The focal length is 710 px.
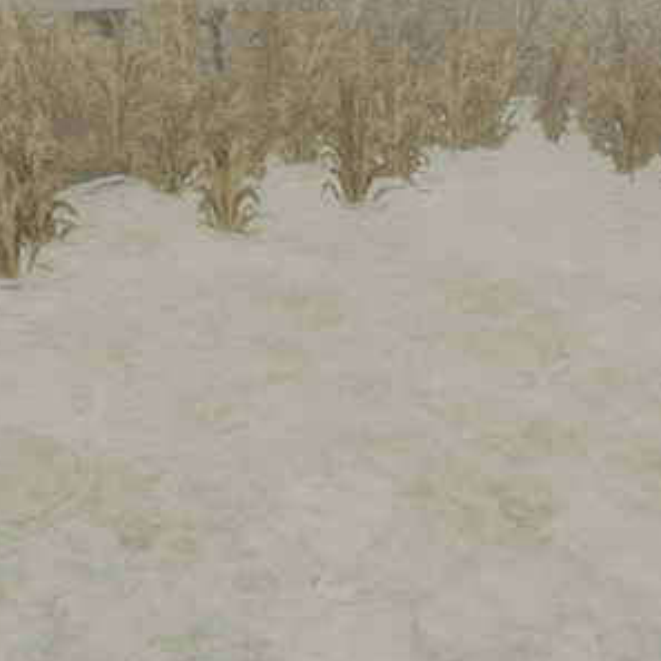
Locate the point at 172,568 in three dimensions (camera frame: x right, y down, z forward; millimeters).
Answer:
(-1018, 1557, 4543)

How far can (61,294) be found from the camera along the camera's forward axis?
7967 mm

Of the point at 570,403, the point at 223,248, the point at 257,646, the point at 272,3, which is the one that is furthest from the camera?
the point at 272,3

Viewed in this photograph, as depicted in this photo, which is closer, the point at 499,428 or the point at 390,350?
the point at 499,428

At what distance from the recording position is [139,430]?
5.88 meters

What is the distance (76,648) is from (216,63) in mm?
11675

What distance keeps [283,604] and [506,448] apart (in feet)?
7.77

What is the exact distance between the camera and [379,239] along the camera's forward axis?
9555 millimetres

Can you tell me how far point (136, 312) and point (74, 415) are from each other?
1805mm

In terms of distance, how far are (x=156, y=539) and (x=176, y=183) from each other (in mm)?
5346

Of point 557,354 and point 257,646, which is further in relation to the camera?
point 557,354

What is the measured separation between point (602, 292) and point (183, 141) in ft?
16.4

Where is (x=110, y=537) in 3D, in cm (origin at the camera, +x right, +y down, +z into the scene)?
(-147, 142, 480)

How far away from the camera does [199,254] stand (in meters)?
8.96

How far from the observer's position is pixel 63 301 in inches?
308

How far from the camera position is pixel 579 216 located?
32.4 ft

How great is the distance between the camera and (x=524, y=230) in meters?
9.61

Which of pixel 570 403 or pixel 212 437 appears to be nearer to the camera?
pixel 212 437

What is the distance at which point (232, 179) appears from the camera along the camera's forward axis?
26.1 ft

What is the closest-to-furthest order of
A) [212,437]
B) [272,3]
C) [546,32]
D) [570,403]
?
[212,437]
[570,403]
[272,3]
[546,32]

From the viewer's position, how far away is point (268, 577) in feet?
14.6

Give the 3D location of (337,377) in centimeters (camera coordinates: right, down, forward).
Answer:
(8, 47, 662)

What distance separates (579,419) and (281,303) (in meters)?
3.41
